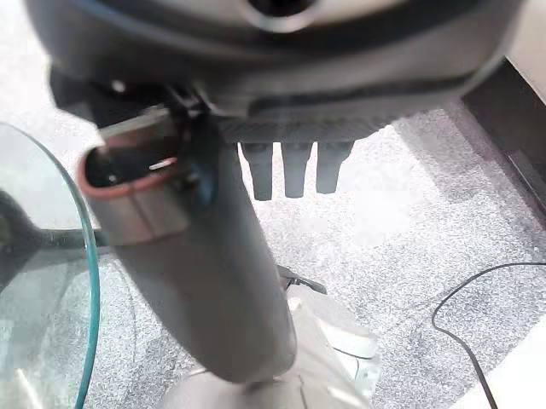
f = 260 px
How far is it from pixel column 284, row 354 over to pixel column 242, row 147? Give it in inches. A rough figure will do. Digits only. 3
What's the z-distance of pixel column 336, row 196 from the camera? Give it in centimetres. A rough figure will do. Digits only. 59
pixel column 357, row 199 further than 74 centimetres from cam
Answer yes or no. No
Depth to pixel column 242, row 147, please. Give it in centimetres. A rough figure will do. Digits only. 11
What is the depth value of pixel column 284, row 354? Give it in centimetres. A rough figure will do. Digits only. 10
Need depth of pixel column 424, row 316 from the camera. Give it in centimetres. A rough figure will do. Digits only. 54
